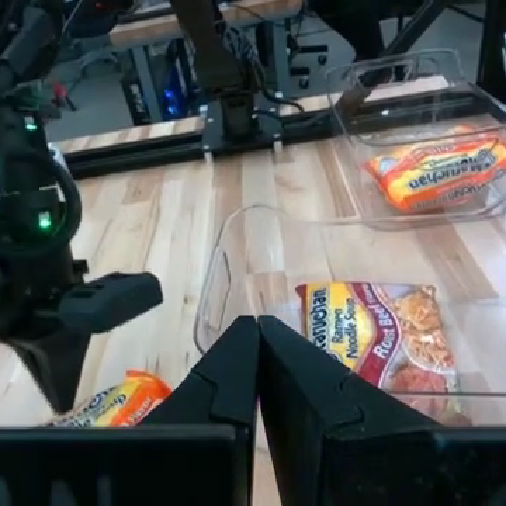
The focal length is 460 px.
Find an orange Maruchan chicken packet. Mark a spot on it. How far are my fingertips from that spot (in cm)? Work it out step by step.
Where the fingertips would meet: at (254, 336), depth ≈ 11.0 cm
Orange Maruchan chicken packet: at (430, 174), depth ≈ 47.5 cm
Ahead = object depth - fingertip depth = 47.5 - 11.0 = 36.5 cm
Right of the fingertips ≈ 21.9 cm
Down from the fingertips ≈ -10.5 cm
Total distance = sqrt(ahead^2 + right^2 + down^2) = sqrt(36.5^2 + 21.9^2 + (-10.5)^2) = 43.8 cm
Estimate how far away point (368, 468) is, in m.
0.05
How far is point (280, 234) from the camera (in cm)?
54.5
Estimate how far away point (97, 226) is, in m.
0.64
